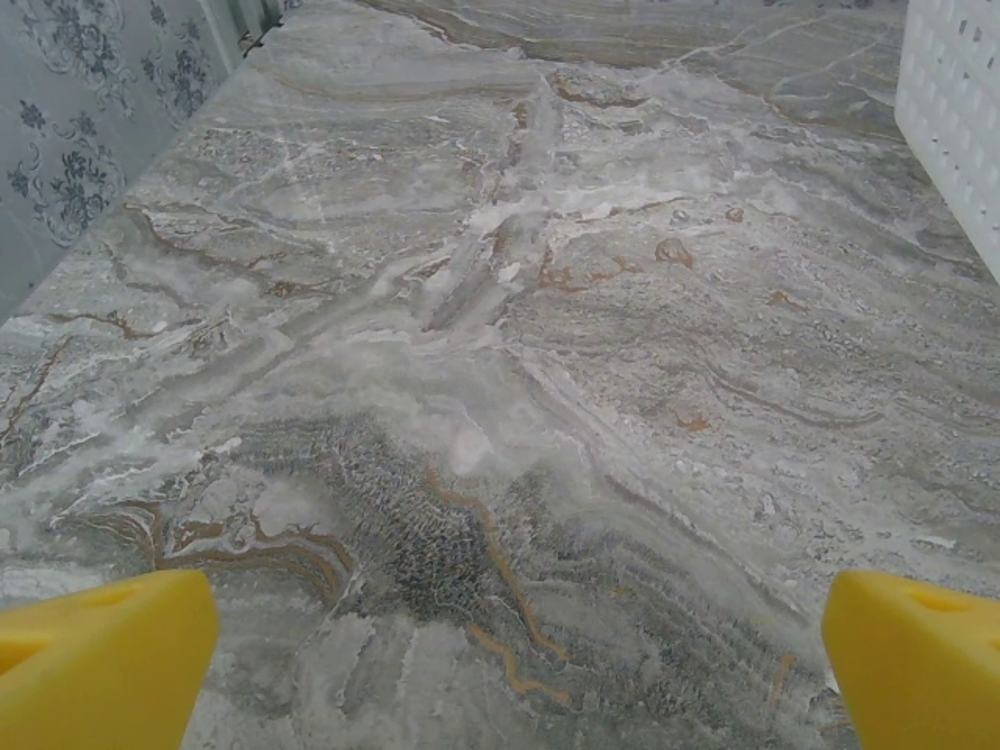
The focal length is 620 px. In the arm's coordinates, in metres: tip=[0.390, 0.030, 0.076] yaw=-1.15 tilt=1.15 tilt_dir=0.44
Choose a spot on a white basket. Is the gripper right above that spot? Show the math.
White basket: pixel (949, 71)
Spot straight below the gripper: (525, 698)
Error right in the picture ≈ 0.150 m
Error up in the picture ≈ 0.183 m
Picture right, in the arm's axes = (cos(yaw), sin(yaw)) = (cos(-1.15), sin(-1.15)) = (0.408, -0.913)
Picture up, in the arm's axes = (-sin(yaw), cos(yaw)) = (0.913, 0.408)
Move = error right × picture right + error up × picture up = 0.150 × (0.408, -0.913) + 0.183 × (0.913, 0.408) = (0.228, -0.062) m
Goal = tip + move = (0.390, 0.030) + (0.228, -0.062) = (0.618, -0.032) m
Length of the move = √(0.228² + (-0.062)²) = 0.236 m
Lined up (within 0.02 m)? 0.236 ≥ 0.02, so no
